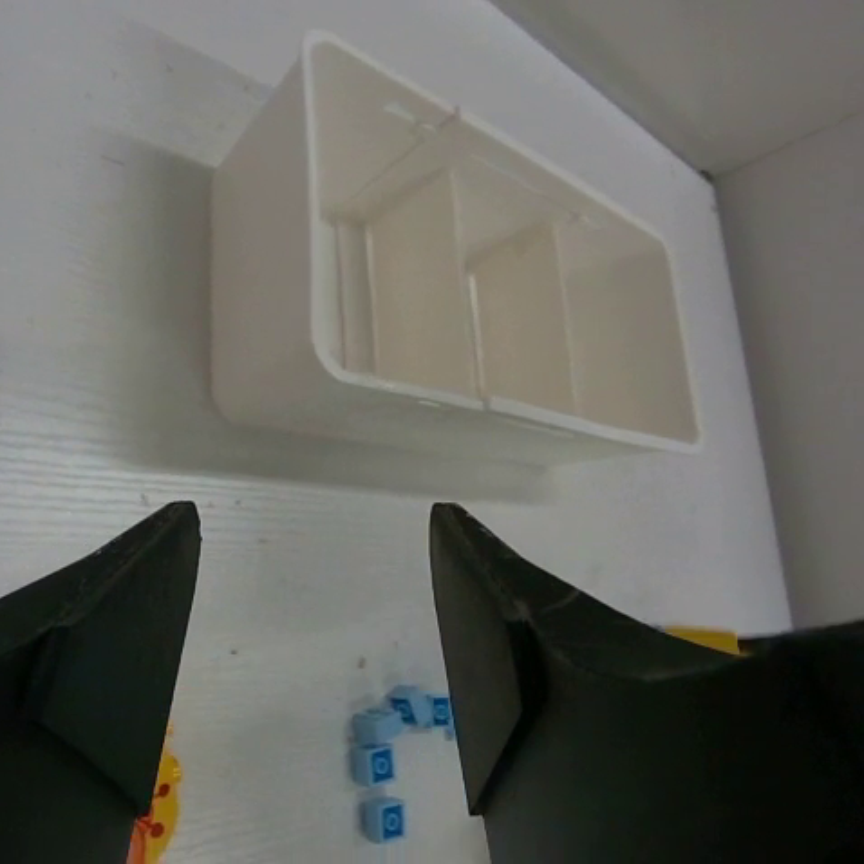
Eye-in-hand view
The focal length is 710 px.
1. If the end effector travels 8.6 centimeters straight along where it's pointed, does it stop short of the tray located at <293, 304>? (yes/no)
yes
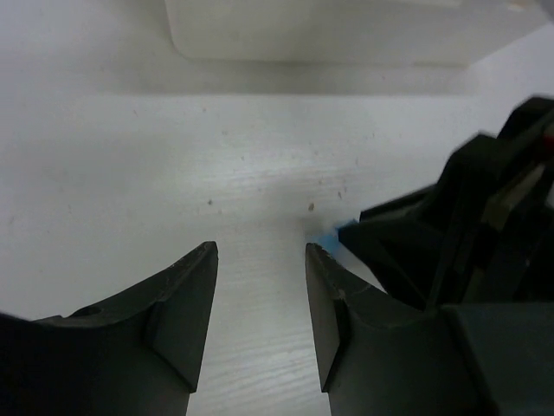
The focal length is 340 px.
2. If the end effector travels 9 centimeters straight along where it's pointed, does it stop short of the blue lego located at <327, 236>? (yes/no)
no
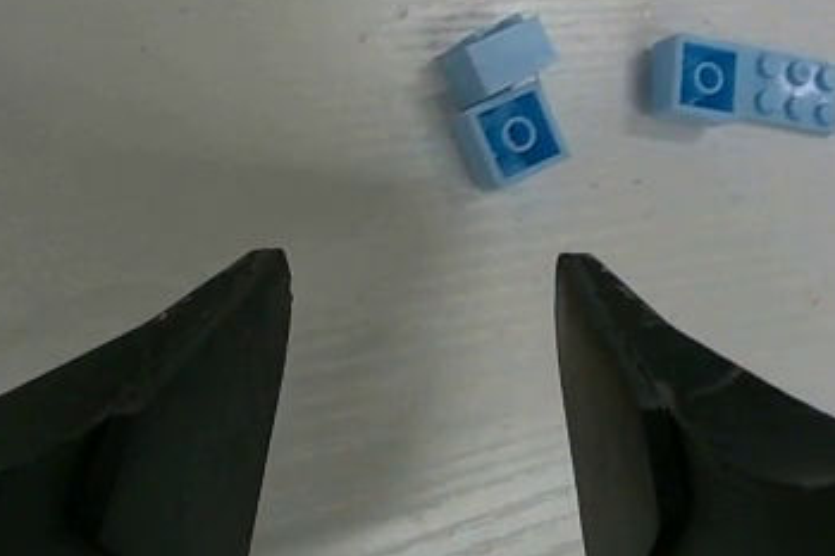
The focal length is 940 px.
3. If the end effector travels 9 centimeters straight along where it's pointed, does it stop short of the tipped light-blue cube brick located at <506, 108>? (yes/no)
no
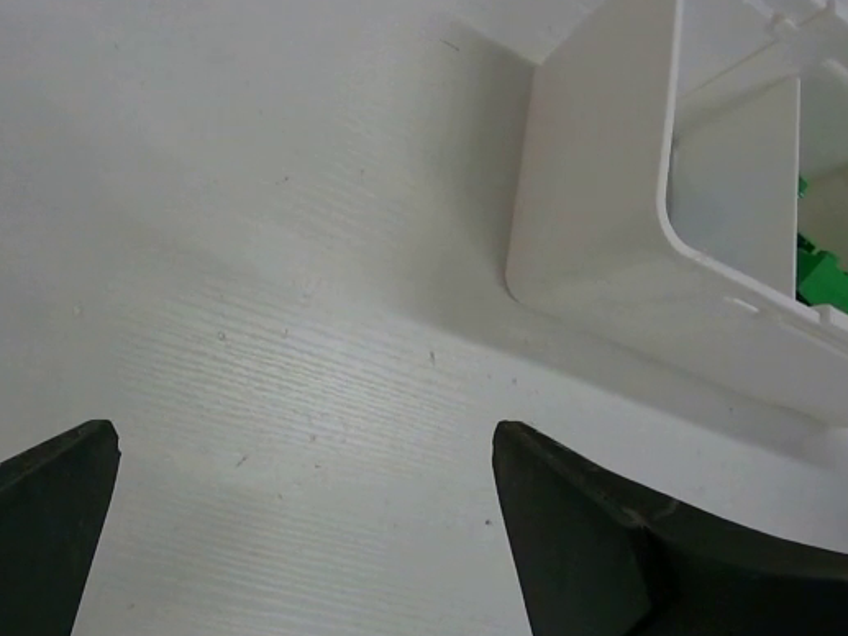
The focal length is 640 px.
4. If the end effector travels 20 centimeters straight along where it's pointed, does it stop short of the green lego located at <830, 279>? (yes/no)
no
